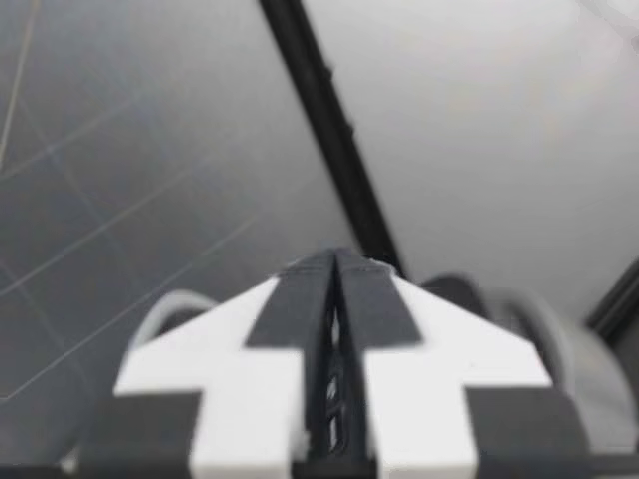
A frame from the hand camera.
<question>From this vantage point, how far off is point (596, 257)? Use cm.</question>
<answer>59.5 centimeters.</answer>
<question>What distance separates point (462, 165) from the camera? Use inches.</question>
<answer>18.7 inches.</answer>
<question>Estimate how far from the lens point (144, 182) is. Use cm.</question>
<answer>35.4 centimeters.</answer>
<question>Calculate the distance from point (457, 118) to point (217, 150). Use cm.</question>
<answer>18.3 centimeters.</answer>
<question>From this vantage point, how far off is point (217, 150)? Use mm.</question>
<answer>376 millimeters.</answer>
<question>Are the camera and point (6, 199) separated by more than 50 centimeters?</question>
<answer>No.</answer>
